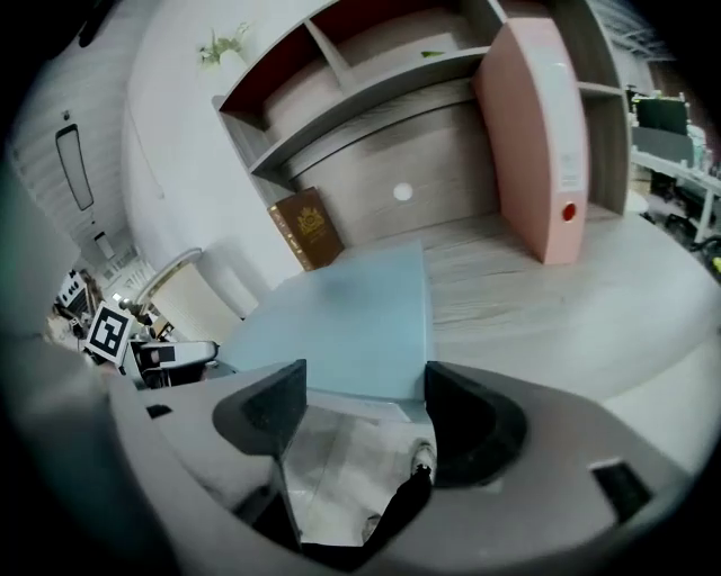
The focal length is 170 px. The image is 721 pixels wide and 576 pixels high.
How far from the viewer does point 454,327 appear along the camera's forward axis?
7.44 inches

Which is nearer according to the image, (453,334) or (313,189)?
(453,334)

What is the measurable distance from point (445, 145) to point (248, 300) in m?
1.393

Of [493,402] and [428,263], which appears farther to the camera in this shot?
[428,263]

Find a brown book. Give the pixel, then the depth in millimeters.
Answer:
(304, 228), 430 millimeters

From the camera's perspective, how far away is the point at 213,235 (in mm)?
763

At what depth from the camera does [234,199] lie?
571mm

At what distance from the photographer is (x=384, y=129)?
0.324m

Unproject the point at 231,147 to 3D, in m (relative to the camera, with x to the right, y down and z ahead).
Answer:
(-0.486, -0.487, 0.425)

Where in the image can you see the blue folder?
(338, 326)

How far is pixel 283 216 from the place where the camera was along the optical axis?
1.230ft

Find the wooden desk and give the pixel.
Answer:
[541,304]

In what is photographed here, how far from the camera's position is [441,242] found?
0.356m

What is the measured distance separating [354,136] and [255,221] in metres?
0.522

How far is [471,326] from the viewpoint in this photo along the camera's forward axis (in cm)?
17.9

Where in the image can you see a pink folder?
(535,135)

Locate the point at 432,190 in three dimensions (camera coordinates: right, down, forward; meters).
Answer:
(0.173, -0.234, 0.391)

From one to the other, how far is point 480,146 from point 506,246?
253 mm

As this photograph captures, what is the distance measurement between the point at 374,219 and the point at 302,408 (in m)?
0.485

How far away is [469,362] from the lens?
0.149m

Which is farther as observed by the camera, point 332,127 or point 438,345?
point 332,127
